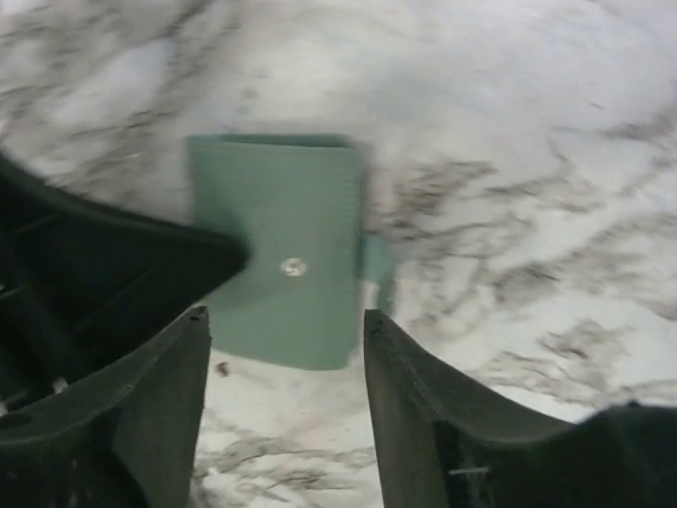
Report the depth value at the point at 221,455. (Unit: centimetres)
~30 cm.

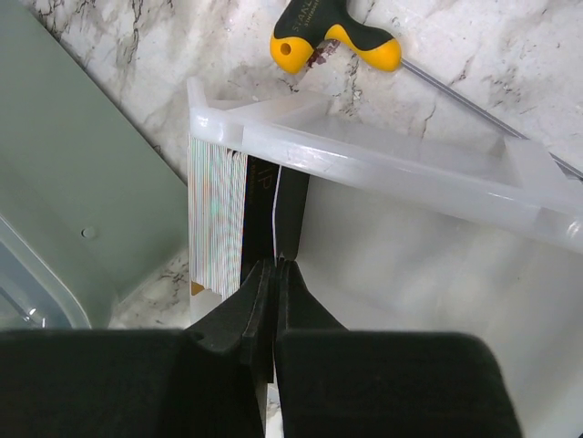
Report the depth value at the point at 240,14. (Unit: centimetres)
~17 cm.

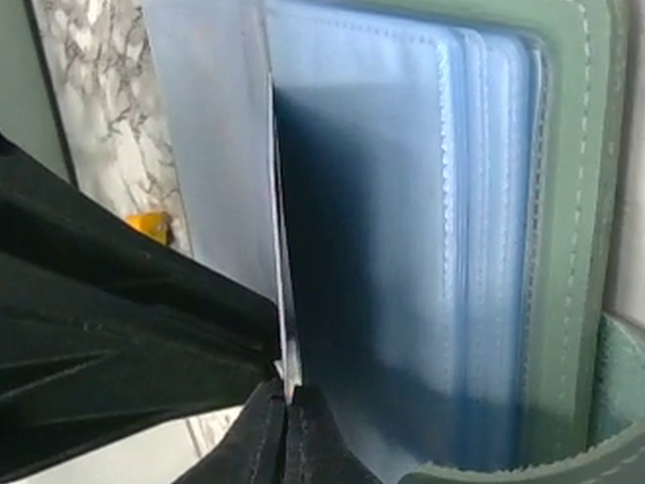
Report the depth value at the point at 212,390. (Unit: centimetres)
~18 cm.

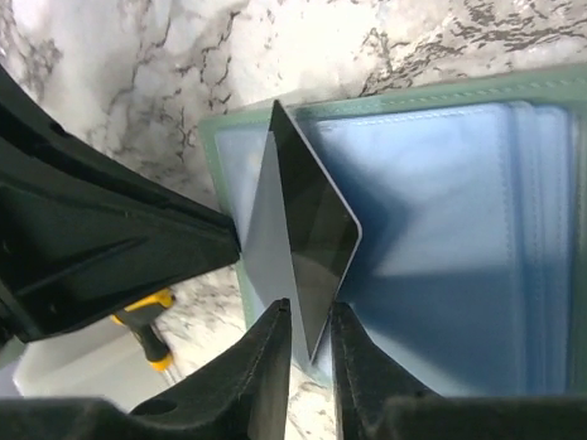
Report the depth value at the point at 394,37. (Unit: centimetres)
~13 cm.

